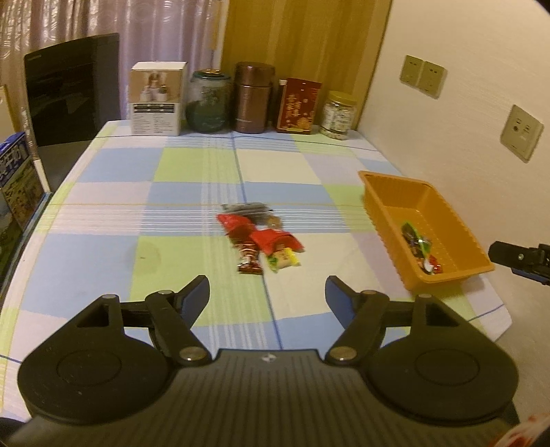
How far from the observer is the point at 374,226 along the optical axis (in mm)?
461

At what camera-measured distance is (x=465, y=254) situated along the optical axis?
0.385 meters

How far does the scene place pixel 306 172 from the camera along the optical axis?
576 mm

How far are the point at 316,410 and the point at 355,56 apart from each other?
89.5 centimetres

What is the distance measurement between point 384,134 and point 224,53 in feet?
1.790

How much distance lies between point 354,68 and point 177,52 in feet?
3.425

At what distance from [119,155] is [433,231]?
72.5 cm

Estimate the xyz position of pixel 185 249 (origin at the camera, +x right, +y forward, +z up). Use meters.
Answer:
(-0.117, 0.355, -0.045)

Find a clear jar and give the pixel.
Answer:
[339,115]

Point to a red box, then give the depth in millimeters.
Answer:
(298, 106), 677 millimeters

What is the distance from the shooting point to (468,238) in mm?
385

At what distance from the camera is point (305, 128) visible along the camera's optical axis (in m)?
0.731

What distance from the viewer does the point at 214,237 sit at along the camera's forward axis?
1.254 feet

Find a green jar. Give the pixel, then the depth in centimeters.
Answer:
(207,101), 60.5 centimeters

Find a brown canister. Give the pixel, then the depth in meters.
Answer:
(253, 98), 0.632 meters

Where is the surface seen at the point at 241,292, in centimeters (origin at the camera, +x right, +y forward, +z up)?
(-3.3, 31.7, -9.5)

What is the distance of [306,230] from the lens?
426mm

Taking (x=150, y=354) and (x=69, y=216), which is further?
(x=69, y=216)

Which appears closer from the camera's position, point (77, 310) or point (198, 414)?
point (198, 414)

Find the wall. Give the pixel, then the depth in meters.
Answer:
(464, 120), 0.432 meters

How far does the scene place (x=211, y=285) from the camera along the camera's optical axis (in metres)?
0.317

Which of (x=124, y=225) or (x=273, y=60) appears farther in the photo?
(x=273, y=60)

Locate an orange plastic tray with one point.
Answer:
(384, 205)
